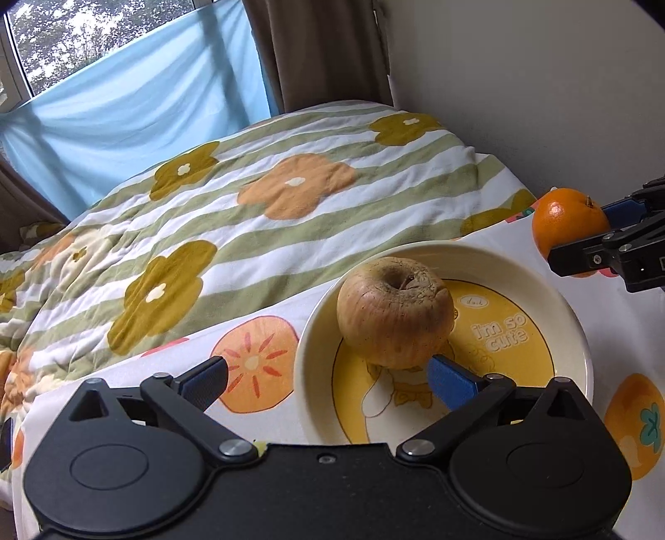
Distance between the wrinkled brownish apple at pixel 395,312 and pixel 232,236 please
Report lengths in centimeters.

Roughly 53.4 centimeters

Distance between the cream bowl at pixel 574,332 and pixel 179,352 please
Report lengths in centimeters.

Roughly 31.8 centimeters

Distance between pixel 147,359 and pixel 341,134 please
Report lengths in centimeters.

Roughly 82.2 centimeters

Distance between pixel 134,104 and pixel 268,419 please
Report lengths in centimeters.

Roughly 142.4 centimeters

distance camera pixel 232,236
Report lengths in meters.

Roughly 0.627 meters

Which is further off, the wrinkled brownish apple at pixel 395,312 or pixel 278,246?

Pixel 278,246

